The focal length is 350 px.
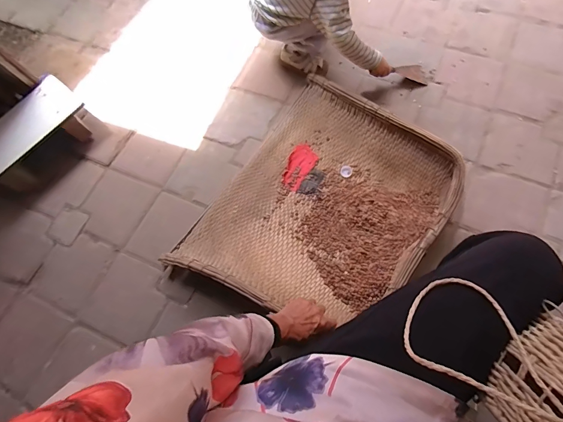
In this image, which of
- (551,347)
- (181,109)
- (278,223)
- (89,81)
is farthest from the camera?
(181,109)

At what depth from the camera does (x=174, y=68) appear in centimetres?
172.1

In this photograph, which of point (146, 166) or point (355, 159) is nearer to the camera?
point (355, 159)

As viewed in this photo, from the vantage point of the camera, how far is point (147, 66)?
1.614 meters

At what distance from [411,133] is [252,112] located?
0.530 metres

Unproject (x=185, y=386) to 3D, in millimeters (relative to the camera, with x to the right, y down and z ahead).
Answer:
(-71, 132, 274)

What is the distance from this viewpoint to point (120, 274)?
1.006 meters

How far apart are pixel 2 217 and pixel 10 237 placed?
0.067 meters

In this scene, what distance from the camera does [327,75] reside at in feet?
3.857

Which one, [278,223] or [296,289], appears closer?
[296,289]

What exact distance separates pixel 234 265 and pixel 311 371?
530 mm

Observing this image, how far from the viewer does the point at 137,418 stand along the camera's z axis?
0.219 m

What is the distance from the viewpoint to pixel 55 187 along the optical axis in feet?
3.924

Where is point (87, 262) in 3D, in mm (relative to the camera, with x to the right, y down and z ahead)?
(-547, 147, 1071)

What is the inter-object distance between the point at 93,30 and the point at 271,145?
3.347 ft

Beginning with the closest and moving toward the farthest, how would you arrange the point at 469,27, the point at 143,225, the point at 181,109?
the point at 143,225, the point at 469,27, the point at 181,109

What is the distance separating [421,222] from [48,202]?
1132 millimetres

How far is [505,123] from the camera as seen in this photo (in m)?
1.000

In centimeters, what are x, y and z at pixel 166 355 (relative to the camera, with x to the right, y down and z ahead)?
(-9.8, 12.5, 31.8)

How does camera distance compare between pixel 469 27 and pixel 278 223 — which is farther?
pixel 469 27

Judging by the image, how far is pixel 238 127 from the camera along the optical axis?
45.44 inches

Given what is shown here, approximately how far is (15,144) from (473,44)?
1496 mm

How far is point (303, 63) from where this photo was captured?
1162 mm
